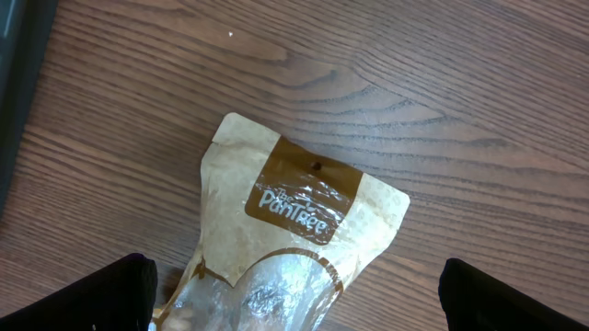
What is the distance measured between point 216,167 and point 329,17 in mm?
139

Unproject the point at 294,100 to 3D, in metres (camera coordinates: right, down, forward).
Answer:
(-0.002, -0.051, 0.229)

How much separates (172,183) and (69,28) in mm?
136

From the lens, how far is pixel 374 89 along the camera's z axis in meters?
0.229

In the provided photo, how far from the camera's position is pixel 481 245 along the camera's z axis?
24.7cm

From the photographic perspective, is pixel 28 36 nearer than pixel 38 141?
Yes

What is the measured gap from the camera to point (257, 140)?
0.722 feet

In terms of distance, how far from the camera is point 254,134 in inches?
8.74

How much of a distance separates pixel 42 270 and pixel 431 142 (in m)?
0.332

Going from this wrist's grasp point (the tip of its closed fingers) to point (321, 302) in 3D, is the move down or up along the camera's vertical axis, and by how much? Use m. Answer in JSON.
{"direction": "down", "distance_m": 0.070}

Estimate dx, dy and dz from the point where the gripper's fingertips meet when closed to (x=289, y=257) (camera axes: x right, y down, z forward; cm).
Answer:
(-0.4, 3.4, 12.6)

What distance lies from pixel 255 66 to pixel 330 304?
0.191m

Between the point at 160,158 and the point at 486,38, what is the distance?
0.268 metres

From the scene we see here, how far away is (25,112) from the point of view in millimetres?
223

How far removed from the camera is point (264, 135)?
8.77 inches

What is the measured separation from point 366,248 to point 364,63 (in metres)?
0.141

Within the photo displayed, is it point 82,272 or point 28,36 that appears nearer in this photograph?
point 28,36

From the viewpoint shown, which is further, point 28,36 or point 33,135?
point 33,135

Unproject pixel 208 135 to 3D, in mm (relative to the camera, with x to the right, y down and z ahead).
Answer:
(-68, -24, 231)

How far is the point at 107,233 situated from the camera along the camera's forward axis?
0.786ft

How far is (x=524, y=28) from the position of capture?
0.226 m

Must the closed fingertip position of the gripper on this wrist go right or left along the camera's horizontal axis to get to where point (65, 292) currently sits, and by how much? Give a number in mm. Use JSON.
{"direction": "left", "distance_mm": 51}

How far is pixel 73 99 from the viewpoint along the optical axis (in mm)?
226

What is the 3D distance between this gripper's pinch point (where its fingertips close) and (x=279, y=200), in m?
0.118

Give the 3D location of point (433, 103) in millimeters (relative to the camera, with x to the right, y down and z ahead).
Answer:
(106, -49, 232)
